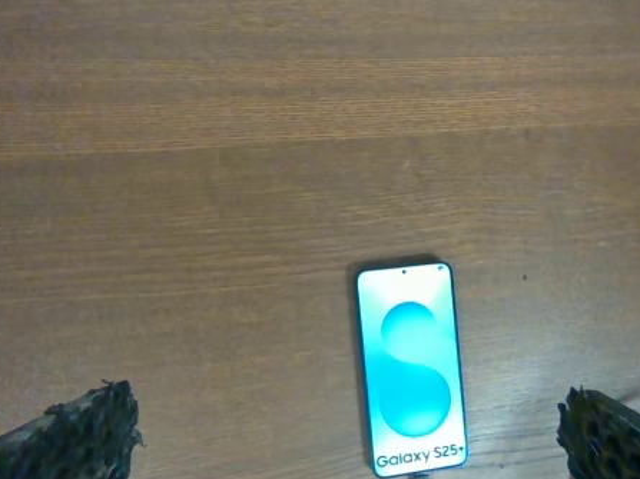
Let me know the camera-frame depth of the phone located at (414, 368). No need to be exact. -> Estimated at 35 centimetres.
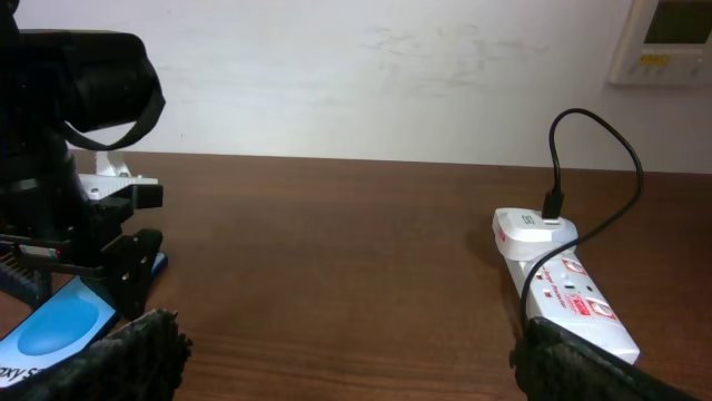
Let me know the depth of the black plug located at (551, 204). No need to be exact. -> Estimated at 34 centimetres.
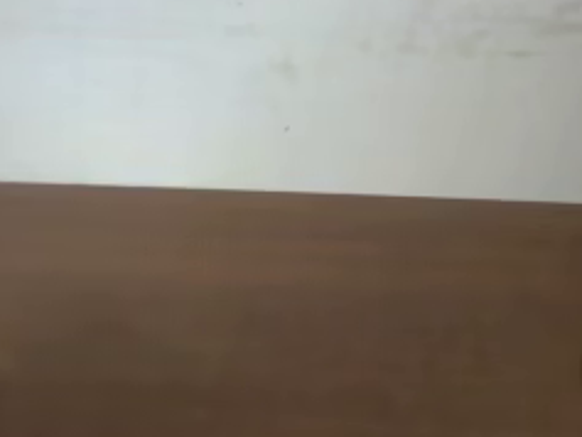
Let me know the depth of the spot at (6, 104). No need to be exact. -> Estimated at 64 centimetres.
